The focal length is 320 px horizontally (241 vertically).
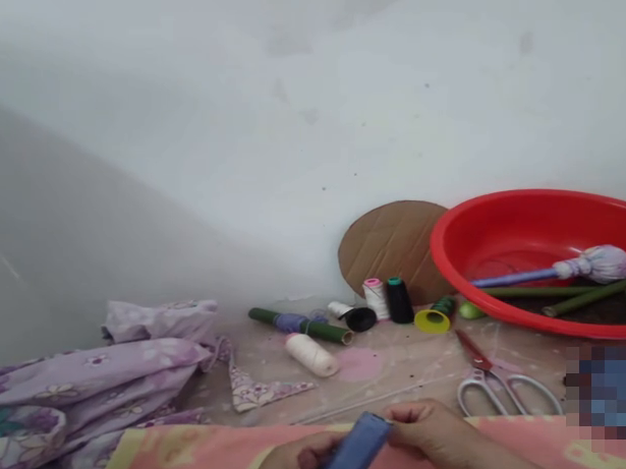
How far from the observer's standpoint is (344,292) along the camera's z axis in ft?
2.324

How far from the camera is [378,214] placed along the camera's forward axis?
61.3cm

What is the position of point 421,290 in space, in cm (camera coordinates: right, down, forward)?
(22.9, 15.8, 63.7)

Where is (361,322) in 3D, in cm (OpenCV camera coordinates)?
(9.4, 22.8, 58.6)

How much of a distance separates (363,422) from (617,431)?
0.311 m

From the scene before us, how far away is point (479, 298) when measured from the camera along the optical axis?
40.2 cm

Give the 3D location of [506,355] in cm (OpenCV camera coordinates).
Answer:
(28.6, 23.6, 41.1)

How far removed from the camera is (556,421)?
26.5 cm

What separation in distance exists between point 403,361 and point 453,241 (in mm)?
284

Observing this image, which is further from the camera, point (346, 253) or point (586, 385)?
point (346, 253)

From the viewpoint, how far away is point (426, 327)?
0.511 metres

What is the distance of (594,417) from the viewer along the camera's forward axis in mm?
276

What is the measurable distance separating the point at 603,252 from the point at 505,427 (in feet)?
1.379

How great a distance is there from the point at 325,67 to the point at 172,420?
997 millimetres

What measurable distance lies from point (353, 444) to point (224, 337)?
488mm

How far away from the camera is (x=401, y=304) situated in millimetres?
563

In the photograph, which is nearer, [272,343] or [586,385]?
[586,385]

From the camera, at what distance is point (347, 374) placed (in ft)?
1.459

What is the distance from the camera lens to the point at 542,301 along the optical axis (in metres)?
0.482

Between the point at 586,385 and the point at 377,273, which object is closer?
the point at 586,385

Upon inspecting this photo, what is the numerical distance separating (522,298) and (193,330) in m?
0.550
